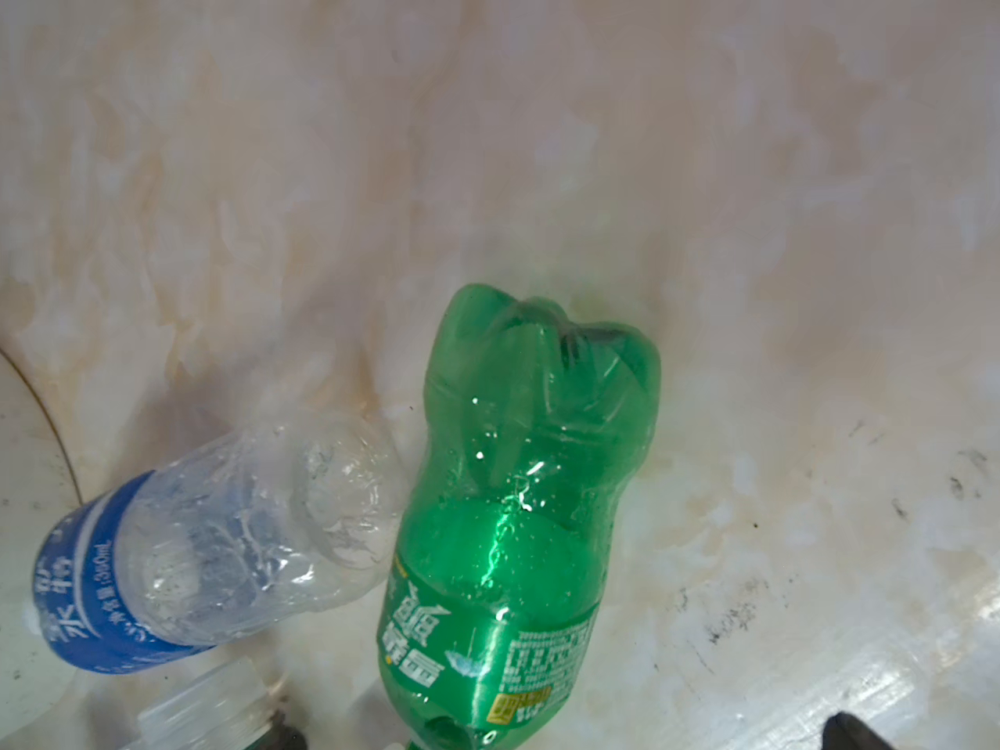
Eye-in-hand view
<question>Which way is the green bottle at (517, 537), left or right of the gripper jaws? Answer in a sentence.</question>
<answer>The side of the gripper that the green bottle at (517, 537) is on is the left.</answer>
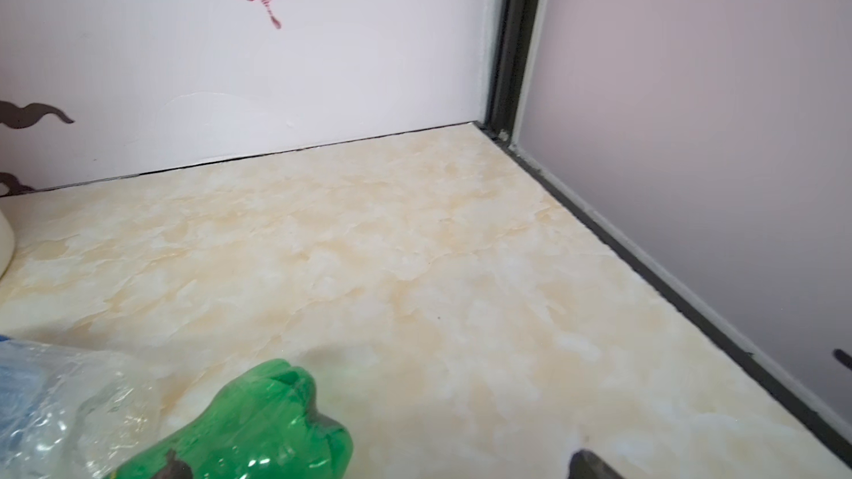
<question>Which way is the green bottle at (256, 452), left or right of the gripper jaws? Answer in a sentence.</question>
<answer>The side of the gripper that the green bottle at (256, 452) is on is the left.</answer>
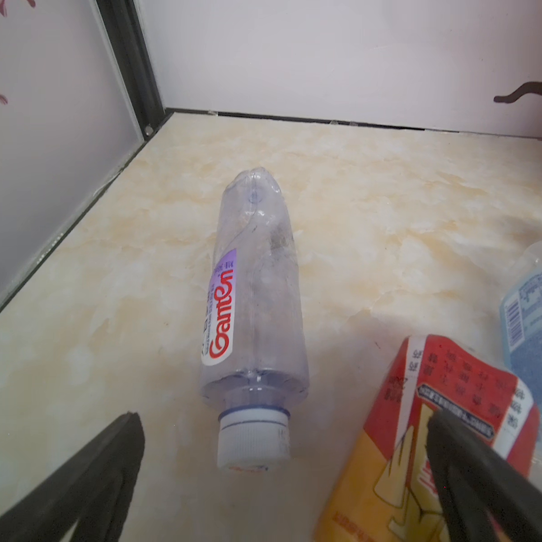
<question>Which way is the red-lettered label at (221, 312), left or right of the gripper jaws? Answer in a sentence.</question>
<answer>The side of the gripper that the red-lettered label at (221, 312) is on is the left.</answer>
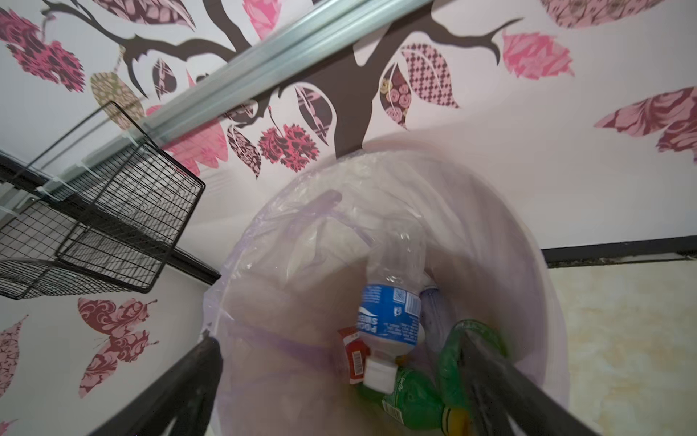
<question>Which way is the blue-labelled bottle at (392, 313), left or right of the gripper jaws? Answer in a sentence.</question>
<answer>The side of the gripper that the blue-labelled bottle at (392, 313) is on is the right.</answer>
